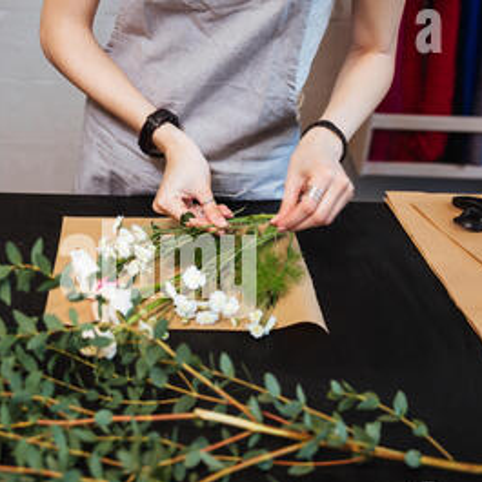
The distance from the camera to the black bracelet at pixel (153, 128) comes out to 114.5 centimetres.
